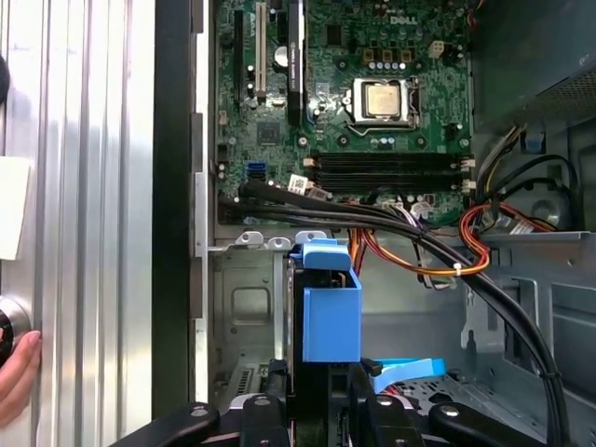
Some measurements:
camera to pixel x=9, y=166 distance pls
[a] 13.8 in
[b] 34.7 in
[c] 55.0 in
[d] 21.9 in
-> a
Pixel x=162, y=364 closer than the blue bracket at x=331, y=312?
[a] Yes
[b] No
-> b
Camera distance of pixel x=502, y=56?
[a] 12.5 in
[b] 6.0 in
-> a
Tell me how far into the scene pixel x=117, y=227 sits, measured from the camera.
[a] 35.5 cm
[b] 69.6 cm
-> a
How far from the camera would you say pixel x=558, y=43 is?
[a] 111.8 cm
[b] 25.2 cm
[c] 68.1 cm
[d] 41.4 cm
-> b
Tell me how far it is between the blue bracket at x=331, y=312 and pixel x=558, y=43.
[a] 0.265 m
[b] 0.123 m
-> a
